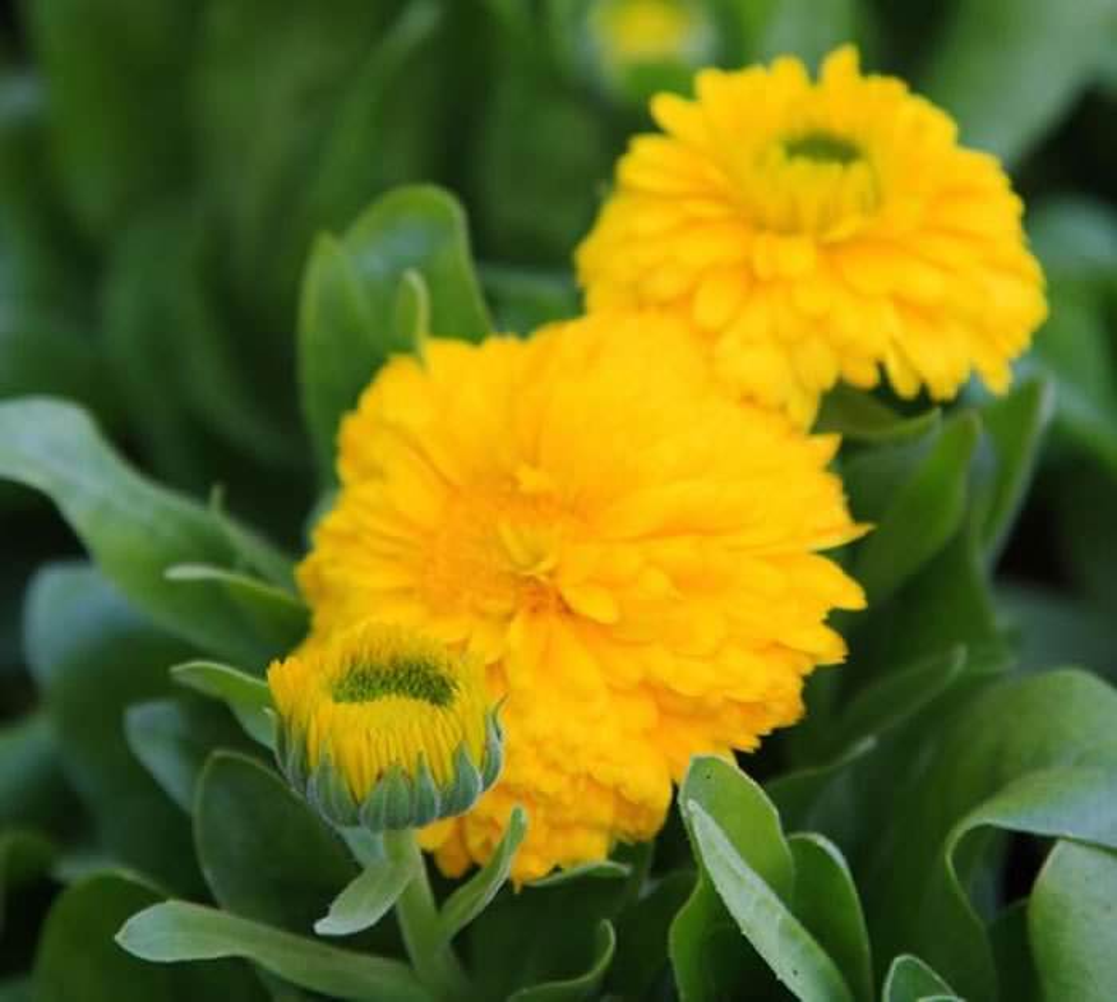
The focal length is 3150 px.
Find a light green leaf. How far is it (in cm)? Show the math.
Pixel: (372, 300)
Edges: (305, 415), (449, 195)
Apparent span = √((449 − 305)² + (415 − 195)²) = 263 px
Actual span ≈ 3.4 cm
Depth = focal length × actual span / apparent span = 3150 × 3.4 / 263 = 40.7 cm
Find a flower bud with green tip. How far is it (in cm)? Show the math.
Pixel: (385, 728)
Edges: (268, 683), (500, 768)
Apparent span = √((500 − 268)² + (768 − 683)²) = 247 px
Actual span ≈ 2.4 cm
Depth = focal length × actual span / apparent span = 3150 × 2.4 / 247 = 30.6 cm
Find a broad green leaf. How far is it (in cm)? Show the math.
Pixel: (94, 707)
Edges: (63, 567), (165, 883)
Apparent span = √((165 − 63)² + (883 − 567)²) = 332 px
Actual span ≈ 4.5 cm
Depth = focal length × actual span / apparent span = 3150 × 4.5 / 332 = 42.7 cm
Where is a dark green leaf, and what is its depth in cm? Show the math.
Pixel: (265, 846)
Edges: (206, 763), (319, 916)
Apparent span = √((319 − 206)² + (916 − 763)²) = 190 px
Actual span ≈ 2.3 cm
Depth = focal length × actual span / apparent span = 3150 × 2.3 / 190 = 38.1 cm
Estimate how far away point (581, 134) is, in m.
0.503
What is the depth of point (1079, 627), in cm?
48.0
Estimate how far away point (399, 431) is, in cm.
36.1
